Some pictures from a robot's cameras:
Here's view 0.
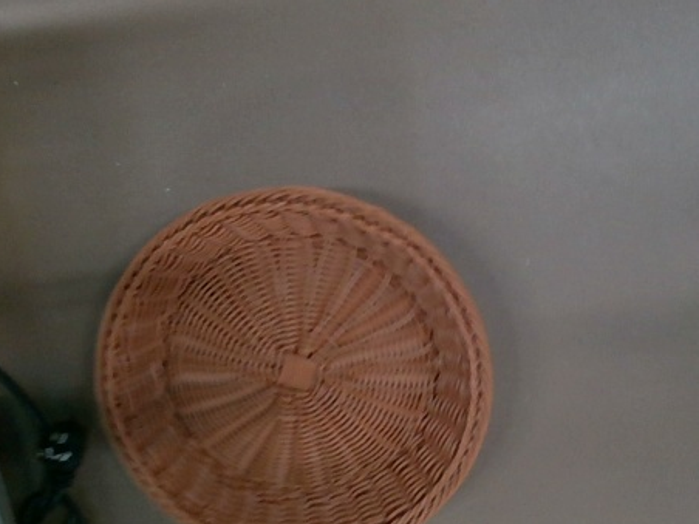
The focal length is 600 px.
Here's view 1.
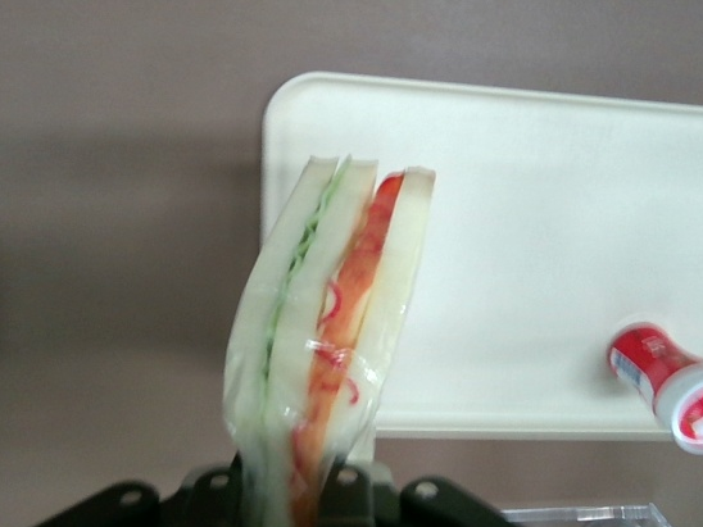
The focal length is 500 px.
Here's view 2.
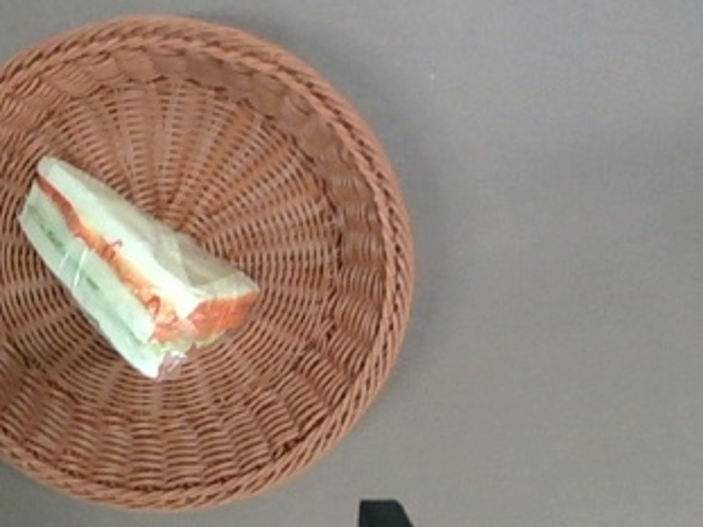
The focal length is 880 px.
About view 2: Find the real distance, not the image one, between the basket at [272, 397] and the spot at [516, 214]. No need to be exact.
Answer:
8 inches
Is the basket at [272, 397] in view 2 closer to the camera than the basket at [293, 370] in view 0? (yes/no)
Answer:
no
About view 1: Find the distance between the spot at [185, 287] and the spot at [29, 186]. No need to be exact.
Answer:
5 inches
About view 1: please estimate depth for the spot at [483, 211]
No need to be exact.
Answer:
14 inches
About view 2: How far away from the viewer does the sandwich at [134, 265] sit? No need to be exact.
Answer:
18 inches
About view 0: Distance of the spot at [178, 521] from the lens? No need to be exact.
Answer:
18 inches
